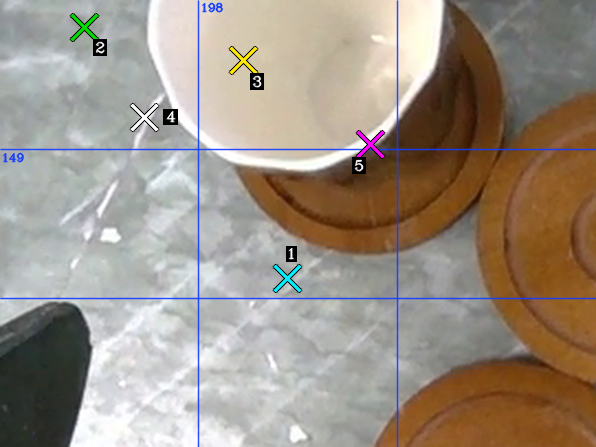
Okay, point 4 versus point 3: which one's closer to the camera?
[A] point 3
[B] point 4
[A]
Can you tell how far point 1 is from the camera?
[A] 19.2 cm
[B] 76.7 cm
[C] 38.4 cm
[C]
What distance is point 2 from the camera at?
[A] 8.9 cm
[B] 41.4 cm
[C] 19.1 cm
[B]
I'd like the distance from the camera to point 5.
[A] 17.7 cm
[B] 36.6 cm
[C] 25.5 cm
[C]
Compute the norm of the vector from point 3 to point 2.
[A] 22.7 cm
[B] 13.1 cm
[B]
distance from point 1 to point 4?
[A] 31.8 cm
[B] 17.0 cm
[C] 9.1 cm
[C]
